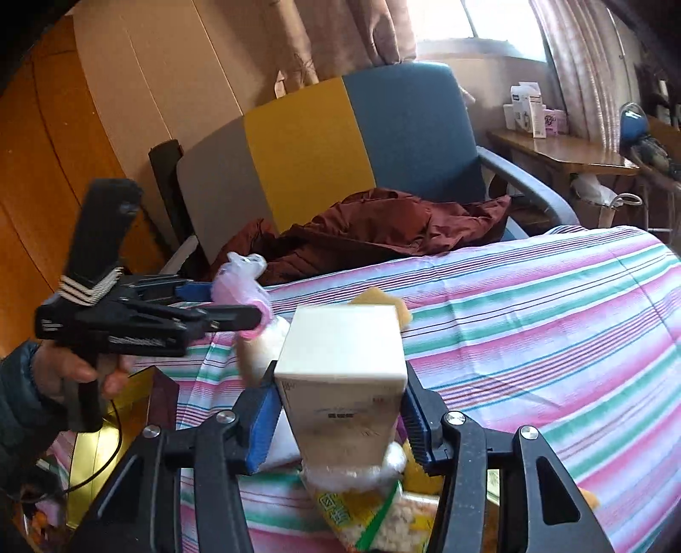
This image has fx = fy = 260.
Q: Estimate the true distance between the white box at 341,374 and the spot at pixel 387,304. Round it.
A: About 8 inches apart.
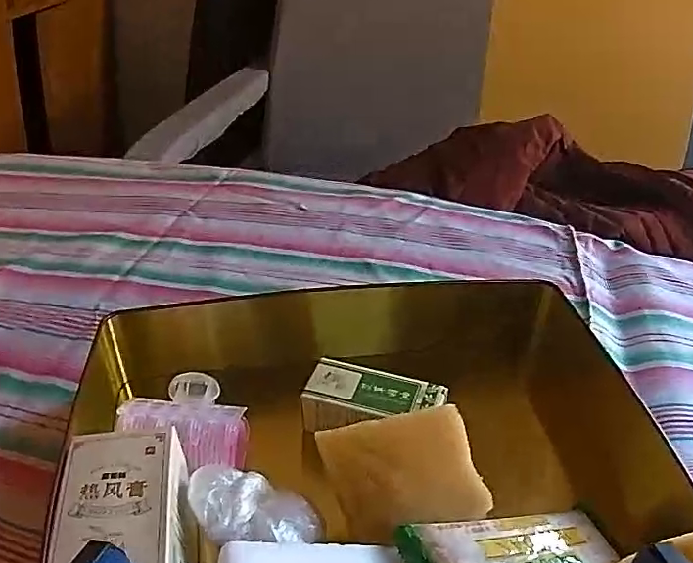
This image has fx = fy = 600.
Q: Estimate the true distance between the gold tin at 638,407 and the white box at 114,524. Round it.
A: About 10 inches apart.
